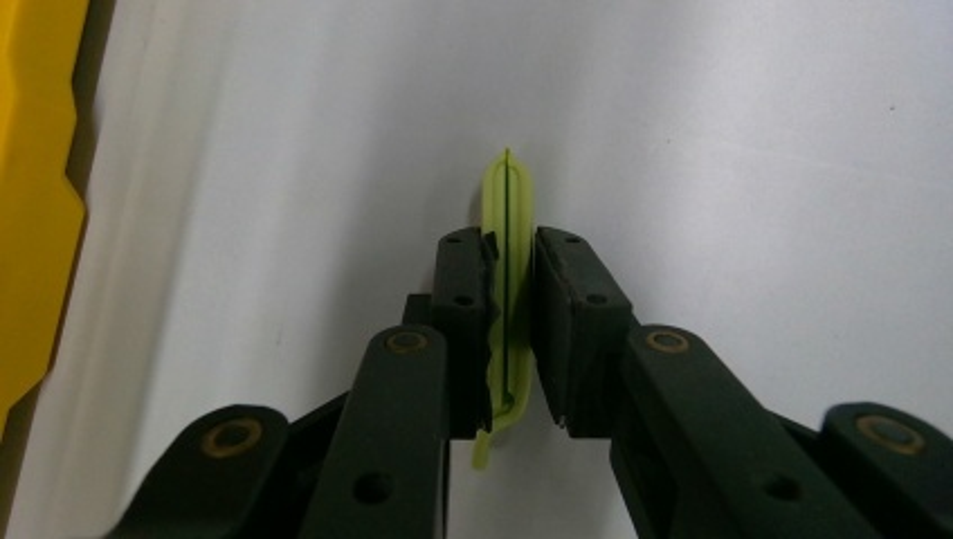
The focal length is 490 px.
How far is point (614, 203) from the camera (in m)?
0.109
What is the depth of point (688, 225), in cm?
10.6
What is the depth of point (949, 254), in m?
0.096
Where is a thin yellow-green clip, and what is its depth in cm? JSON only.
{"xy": [506, 185], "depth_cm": 9.6}
